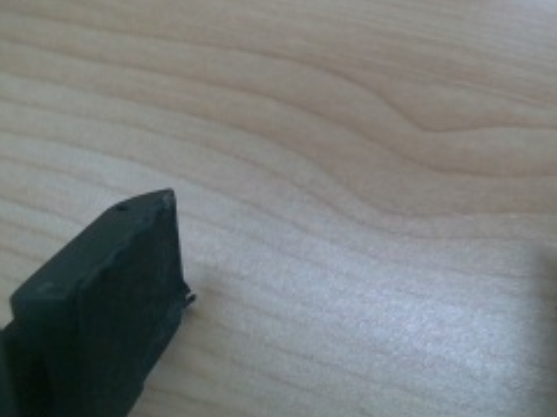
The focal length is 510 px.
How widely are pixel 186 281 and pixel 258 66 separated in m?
0.06

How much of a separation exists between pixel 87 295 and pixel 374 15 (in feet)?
0.37

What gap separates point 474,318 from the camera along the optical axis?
3.92 inches

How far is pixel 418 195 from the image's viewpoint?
114mm

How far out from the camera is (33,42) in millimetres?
152

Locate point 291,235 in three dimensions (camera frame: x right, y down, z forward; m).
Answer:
(0.003, 0.006, 0.113)

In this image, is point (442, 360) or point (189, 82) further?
point (189, 82)

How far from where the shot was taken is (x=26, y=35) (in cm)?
15.4

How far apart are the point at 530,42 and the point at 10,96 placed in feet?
0.47

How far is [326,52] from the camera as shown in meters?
0.14

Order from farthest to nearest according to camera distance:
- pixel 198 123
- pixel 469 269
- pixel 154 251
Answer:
pixel 198 123 > pixel 469 269 > pixel 154 251

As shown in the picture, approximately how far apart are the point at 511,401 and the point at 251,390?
49mm

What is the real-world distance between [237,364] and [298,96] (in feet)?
0.22

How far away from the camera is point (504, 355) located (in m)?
0.10

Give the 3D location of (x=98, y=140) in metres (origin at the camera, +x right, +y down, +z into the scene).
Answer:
(-0.045, -0.017, 0.133)

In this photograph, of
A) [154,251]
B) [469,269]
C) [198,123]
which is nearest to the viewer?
[154,251]

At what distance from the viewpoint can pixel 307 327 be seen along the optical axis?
104 millimetres

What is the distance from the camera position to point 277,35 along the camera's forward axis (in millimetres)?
142

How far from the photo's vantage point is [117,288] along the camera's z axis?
0.233ft

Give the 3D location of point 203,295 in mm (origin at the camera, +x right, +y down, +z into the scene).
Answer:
(-16, 18, 110)

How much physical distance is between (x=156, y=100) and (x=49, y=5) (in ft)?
0.18

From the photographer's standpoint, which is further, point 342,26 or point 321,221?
point 342,26

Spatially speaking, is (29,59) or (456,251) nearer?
(456,251)
